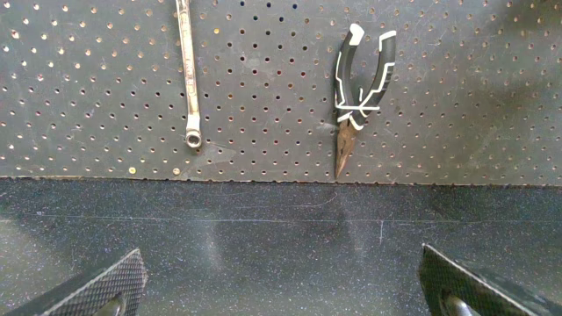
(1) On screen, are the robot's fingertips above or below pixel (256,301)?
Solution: Above
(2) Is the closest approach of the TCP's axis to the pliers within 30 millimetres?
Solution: Nope
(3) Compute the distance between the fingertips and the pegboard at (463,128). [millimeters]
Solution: Approx. 338 millimetres
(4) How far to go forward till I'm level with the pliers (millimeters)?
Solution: Approx. 213 millimetres
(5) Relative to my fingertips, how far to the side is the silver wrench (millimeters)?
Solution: Left: 102 millimetres
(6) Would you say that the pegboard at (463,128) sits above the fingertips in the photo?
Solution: Yep
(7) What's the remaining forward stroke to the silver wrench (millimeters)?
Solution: Approx. 220 millimetres
